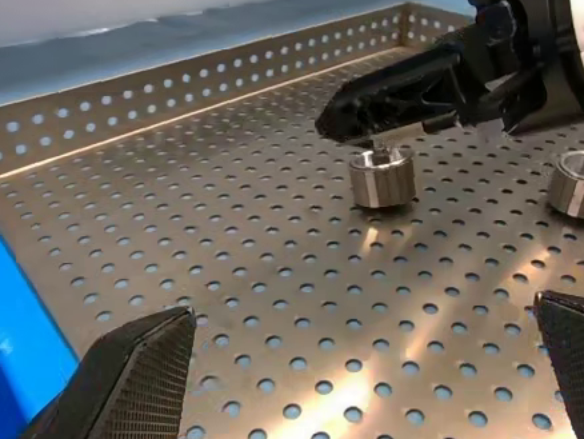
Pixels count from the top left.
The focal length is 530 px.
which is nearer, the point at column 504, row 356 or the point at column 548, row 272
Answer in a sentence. The point at column 504, row 356 is closer.
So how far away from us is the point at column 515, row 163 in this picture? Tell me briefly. 323 mm, roughly.
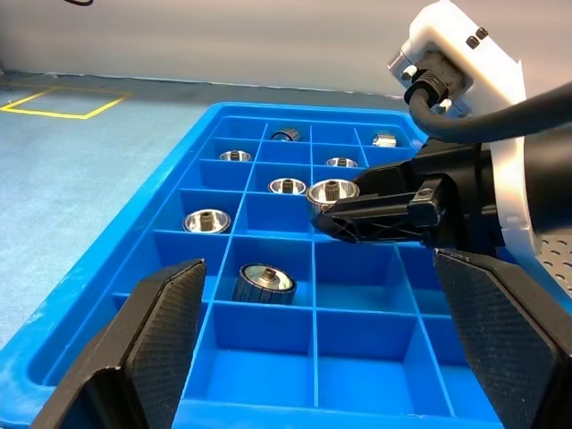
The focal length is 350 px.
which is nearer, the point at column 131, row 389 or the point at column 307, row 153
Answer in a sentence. The point at column 131, row 389 is closer.
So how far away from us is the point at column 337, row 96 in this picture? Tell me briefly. 653 mm, roughly.
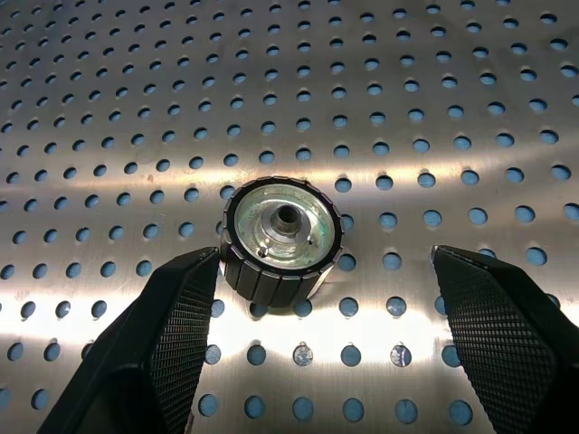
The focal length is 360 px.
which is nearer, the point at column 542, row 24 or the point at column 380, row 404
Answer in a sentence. The point at column 380, row 404 is closer.
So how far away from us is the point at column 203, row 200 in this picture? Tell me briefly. 155 mm, roughly.
